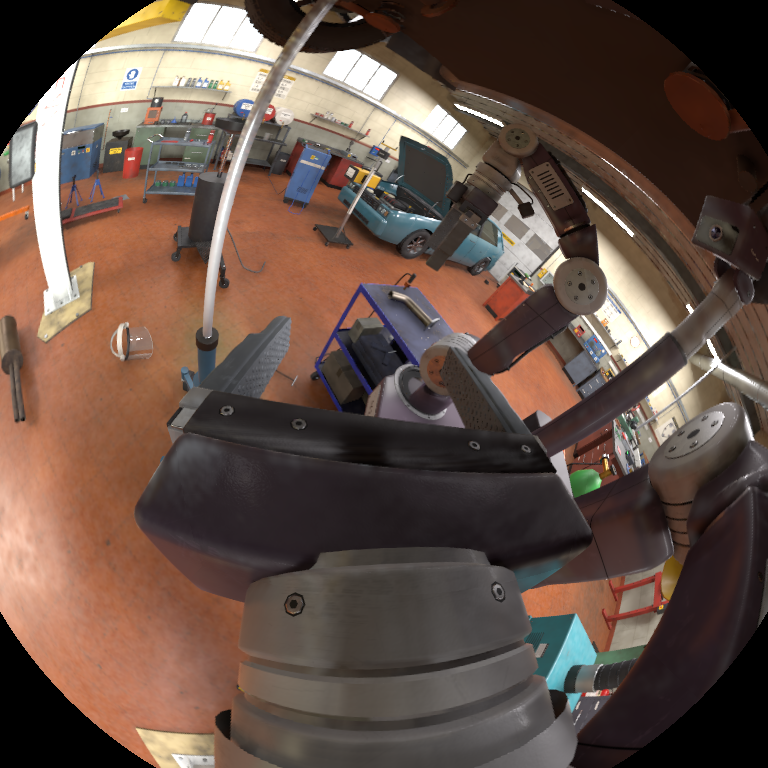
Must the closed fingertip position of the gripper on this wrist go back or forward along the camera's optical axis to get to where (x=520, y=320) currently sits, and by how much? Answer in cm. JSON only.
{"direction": "forward", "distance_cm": 20.5}

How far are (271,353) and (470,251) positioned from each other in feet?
19.53

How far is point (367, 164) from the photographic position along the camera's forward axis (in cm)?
546.7

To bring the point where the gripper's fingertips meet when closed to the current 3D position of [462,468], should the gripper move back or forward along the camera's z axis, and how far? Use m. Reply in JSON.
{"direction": "back", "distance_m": 0.117}

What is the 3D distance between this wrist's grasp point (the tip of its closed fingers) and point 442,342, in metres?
0.33

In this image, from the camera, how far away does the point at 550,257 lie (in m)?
5.99

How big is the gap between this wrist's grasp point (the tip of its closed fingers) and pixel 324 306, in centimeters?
244.6

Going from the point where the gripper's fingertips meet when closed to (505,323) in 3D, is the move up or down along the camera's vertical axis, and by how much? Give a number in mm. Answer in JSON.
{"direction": "up", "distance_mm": 74}

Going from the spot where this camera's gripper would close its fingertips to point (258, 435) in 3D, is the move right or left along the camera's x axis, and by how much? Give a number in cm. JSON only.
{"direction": "left", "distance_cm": 2.0}

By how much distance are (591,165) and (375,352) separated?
605.0cm

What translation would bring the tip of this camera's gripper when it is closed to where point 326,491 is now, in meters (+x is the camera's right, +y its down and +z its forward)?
(-0.001, 0.048, -0.133)

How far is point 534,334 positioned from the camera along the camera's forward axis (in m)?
0.38

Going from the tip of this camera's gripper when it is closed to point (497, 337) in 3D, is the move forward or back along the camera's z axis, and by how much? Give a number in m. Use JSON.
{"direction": "forward", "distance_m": 0.238}

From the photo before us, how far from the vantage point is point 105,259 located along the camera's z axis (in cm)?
131.7

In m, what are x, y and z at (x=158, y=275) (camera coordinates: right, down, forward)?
(-1.940, -0.933, 1.606)

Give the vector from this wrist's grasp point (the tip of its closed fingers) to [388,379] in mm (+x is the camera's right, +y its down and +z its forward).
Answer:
(20, 16, 379)

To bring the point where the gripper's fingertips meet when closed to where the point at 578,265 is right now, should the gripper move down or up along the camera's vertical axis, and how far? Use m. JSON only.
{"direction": "up", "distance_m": 0.146}

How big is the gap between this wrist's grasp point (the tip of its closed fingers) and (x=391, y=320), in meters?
1.14

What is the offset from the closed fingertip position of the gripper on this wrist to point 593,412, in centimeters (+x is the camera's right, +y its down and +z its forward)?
(29.8, 6.5, 10.7)

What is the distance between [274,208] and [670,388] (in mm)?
9588
